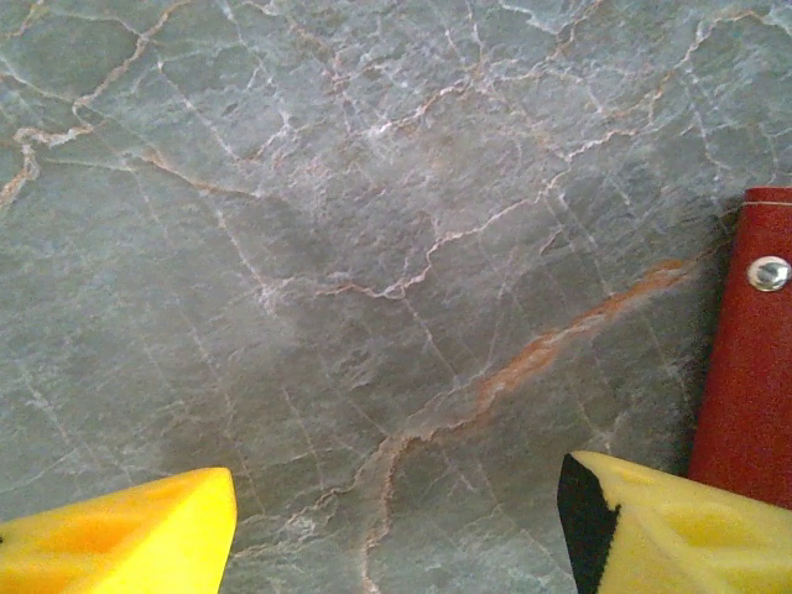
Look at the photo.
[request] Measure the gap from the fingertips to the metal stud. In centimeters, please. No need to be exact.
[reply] Distance is 8 centimetres.
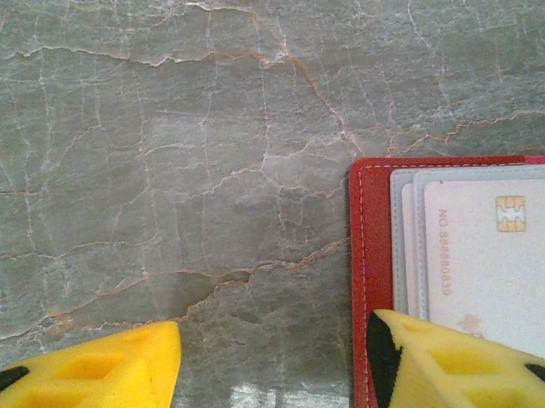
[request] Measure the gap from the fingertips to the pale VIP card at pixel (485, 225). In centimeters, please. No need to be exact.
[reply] Distance is 8 centimetres.
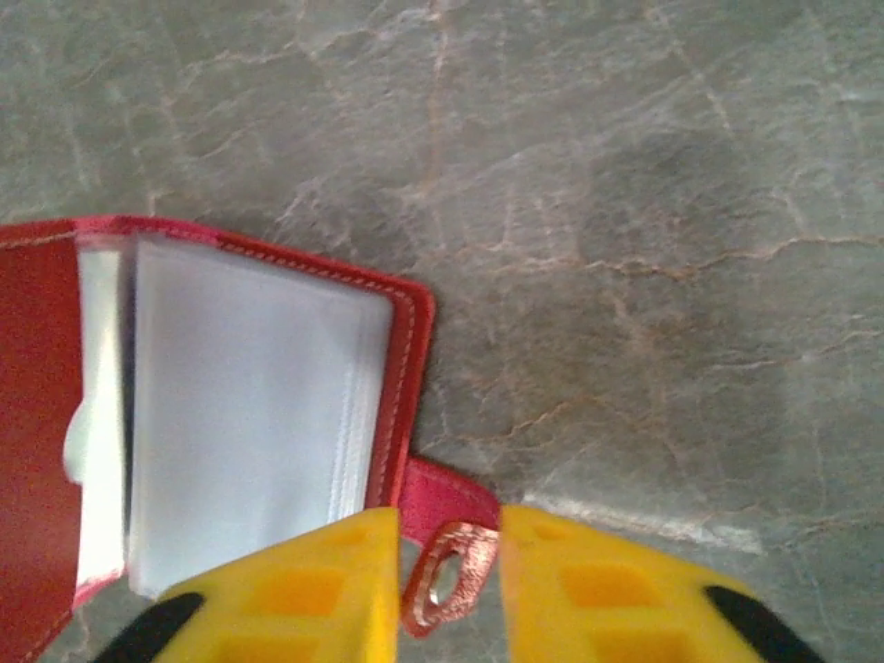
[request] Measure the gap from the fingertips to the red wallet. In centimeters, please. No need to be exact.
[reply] Distance is 7 centimetres.
